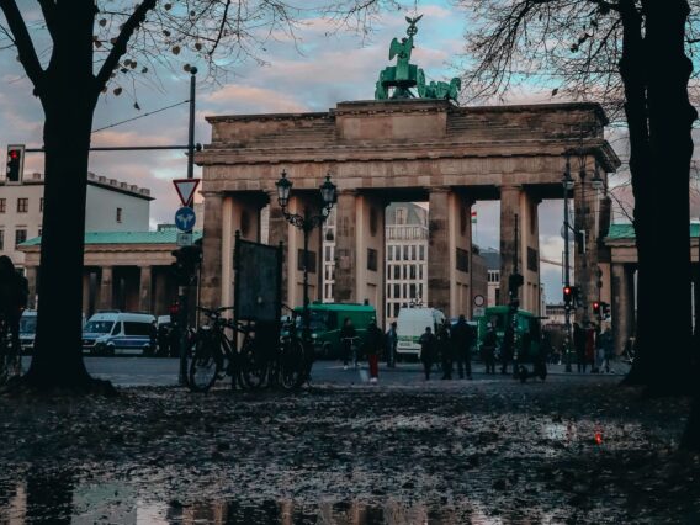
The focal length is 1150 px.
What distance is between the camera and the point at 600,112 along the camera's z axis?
28.7 metres

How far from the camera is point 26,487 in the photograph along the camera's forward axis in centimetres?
699

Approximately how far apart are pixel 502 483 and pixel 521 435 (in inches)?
157

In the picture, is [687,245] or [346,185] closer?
[687,245]

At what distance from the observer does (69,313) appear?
1547cm

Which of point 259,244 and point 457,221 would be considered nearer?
point 259,244

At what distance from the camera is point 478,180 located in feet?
251

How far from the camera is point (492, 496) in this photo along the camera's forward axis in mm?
7060

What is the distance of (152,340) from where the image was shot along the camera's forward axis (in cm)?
5808

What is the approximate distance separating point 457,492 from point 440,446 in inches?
114

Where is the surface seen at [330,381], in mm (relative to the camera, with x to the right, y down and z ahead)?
(-468, 2910, 28121)

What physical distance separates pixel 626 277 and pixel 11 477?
72.3 metres

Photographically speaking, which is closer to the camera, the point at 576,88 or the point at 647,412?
the point at 647,412

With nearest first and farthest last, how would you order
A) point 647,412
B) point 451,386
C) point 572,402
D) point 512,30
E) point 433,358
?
point 647,412 < point 572,402 < point 512,30 < point 451,386 < point 433,358

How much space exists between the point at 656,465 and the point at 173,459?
3.58 meters

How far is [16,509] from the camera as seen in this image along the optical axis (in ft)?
19.9

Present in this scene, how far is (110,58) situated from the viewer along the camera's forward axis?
53.5 feet

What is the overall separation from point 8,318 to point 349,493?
11256mm

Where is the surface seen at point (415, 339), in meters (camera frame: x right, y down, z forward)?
(3.20, 3.74, 55.80)

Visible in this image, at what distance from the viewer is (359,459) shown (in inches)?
357

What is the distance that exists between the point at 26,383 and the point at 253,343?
5614mm

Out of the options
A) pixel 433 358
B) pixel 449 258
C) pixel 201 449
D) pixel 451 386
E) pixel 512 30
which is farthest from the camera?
pixel 449 258

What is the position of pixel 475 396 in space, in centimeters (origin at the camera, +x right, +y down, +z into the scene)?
(219, 235, 2019)
